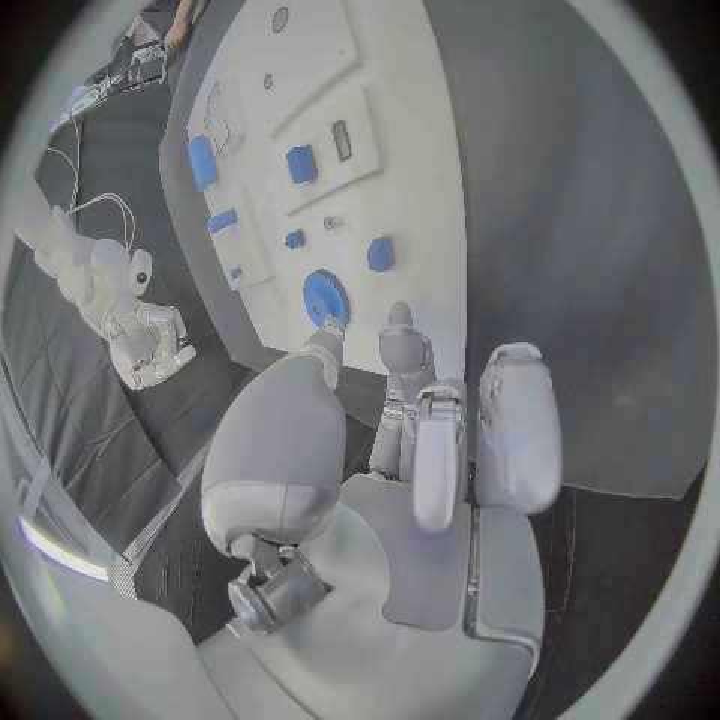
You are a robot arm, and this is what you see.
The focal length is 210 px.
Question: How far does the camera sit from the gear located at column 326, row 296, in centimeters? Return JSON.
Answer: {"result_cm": 19.4}

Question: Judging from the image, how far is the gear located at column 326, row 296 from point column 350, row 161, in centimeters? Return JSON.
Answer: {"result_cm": 10.3}

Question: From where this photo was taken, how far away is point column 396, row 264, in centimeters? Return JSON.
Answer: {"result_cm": 15.4}

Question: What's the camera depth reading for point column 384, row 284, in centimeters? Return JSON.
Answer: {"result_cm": 17.0}

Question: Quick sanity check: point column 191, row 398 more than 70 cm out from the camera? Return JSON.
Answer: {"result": true}

